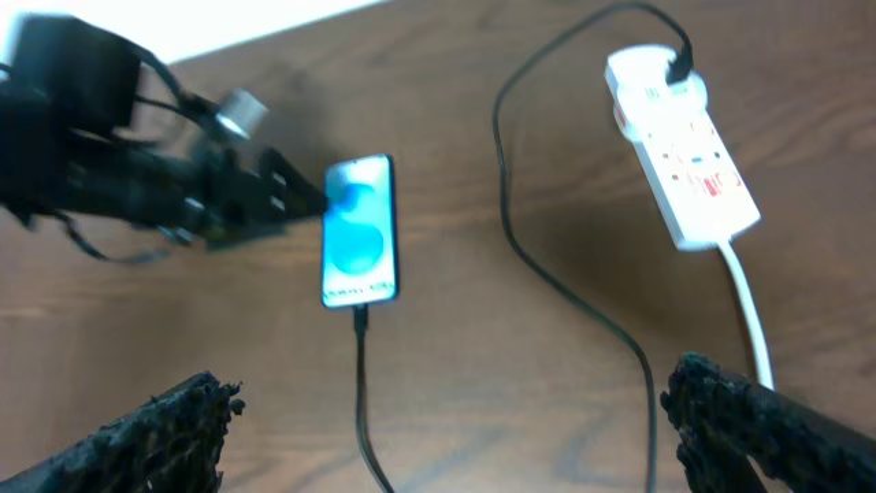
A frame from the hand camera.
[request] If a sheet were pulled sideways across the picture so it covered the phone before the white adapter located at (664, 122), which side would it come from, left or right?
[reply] left
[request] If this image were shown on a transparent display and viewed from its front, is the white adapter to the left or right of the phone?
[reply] right
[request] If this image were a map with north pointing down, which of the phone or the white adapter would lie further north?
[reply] the phone
